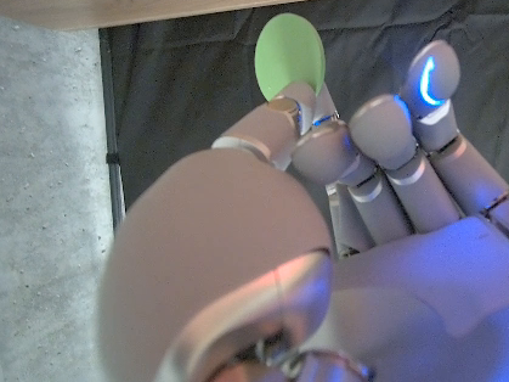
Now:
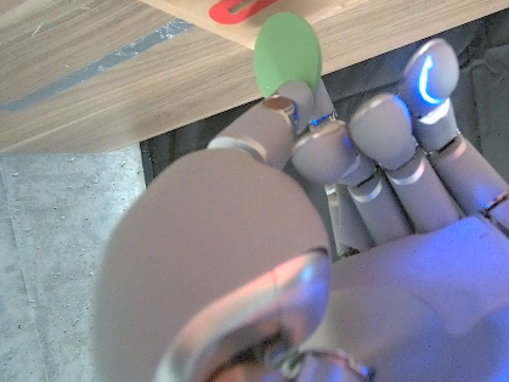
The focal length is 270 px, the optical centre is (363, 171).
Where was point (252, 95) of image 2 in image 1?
[226, 4]
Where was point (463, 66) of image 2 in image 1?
[443, 27]
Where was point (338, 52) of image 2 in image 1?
out of view
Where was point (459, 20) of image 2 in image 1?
out of view
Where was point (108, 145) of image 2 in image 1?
[61, 22]
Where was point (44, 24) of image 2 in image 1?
out of view
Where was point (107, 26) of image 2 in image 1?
out of view
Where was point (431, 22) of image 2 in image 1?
out of view
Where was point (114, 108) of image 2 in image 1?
out of view
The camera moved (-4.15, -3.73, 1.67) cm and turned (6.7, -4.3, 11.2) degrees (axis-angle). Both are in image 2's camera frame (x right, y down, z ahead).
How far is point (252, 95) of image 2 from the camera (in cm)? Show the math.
Same point in image 1: (226, 4)
Lens distortion: small, but non-square pixels can throw off triangulation
Depth by eye ~ 53.4 cm
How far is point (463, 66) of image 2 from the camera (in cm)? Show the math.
Same point in image 1: (443, 27)
Lens distortion: small, but non-square pixels can throw off triangulation
Depth by eye ~ 48.5 cm
